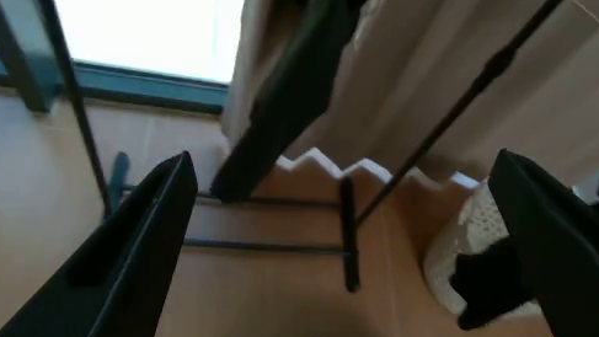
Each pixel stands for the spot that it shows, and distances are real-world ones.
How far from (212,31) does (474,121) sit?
83.7 centimetres

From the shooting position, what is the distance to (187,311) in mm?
1102

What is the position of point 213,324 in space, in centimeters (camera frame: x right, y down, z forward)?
(-23.6, 42.6, 109.3)

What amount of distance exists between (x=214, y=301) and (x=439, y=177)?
0.868 metres

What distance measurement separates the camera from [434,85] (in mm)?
1048

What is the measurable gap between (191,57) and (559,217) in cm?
135.1

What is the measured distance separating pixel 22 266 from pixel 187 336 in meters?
0.484

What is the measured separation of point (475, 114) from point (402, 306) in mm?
614

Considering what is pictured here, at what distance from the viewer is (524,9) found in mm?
833

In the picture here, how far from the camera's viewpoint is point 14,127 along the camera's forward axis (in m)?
1.324

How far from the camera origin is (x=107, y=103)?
139.2 cm

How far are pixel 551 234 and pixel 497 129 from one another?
1134mm

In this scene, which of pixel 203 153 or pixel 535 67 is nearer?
pixel 535 67

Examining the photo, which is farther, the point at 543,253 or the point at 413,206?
the point at 413,206

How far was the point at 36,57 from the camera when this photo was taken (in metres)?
1.163

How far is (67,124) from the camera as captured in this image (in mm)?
1363

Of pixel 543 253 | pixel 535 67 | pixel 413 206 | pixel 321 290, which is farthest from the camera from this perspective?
pixel 413 206

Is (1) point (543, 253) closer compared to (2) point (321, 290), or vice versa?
(1) point (543, 253)

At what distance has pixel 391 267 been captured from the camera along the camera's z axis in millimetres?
1285

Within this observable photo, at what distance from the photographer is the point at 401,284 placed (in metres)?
1.258

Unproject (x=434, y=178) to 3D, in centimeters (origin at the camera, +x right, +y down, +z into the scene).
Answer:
(48.9, 3.8, 143.5)

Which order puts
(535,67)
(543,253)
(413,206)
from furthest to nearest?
(413,206) → (535,67) → (543,253)

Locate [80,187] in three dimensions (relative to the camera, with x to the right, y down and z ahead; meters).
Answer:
(-0.672, 0.060, 1.255)
